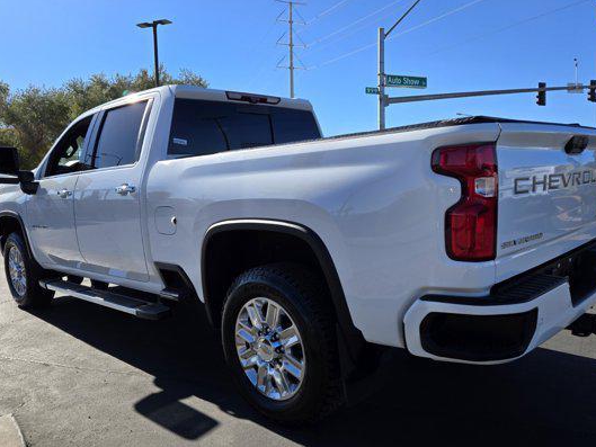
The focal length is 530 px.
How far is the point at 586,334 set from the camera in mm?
3079

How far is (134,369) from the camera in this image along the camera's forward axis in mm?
4174

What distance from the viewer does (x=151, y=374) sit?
4.07 metres

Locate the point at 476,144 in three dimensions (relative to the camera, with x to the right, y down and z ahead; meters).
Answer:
(0.77, -0.34, 2.29)

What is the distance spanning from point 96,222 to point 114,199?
385 mm

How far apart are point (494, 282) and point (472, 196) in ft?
1.28

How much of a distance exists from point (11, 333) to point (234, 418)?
311cm

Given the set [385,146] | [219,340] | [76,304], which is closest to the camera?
[385,146]

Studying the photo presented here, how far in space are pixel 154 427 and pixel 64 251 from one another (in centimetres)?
244

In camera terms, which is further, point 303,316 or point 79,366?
point 79,366

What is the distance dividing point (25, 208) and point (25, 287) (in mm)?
972

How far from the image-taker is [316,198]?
2.68 meters

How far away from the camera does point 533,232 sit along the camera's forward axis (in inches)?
102

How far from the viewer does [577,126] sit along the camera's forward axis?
3.15 m

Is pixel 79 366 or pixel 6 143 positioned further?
pixel 6 143

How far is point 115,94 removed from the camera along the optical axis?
102ft

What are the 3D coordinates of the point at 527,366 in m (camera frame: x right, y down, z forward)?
(1.73, 1.08, 3.95)

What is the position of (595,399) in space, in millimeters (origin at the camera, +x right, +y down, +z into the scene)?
(1910, 1129, 3358)

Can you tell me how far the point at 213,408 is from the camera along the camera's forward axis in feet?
11.3

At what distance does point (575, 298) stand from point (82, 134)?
4495 mm

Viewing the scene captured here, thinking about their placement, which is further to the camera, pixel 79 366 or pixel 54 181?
pixel 54 181

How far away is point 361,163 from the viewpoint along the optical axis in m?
2.53

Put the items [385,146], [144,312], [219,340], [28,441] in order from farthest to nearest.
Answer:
1. [219,340]
2. [144,312]
3. [28,441]
4. [385,146]
